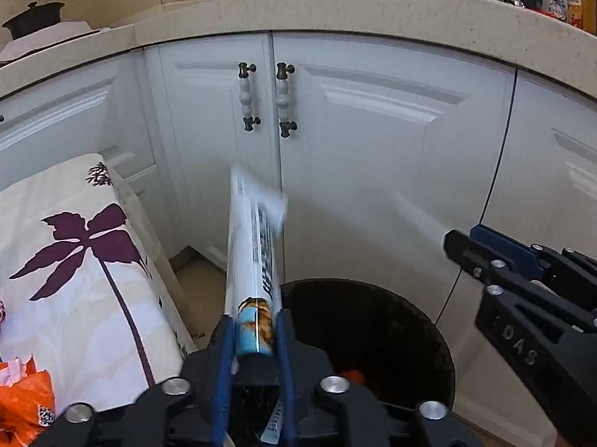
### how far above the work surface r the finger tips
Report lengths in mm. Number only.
20

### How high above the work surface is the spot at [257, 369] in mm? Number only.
29

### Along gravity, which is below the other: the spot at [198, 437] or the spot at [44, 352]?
spot at [44, 352]

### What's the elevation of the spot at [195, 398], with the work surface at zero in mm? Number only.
51

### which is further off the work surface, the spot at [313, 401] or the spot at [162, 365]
spot at [313, 401]

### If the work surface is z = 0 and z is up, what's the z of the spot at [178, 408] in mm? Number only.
53

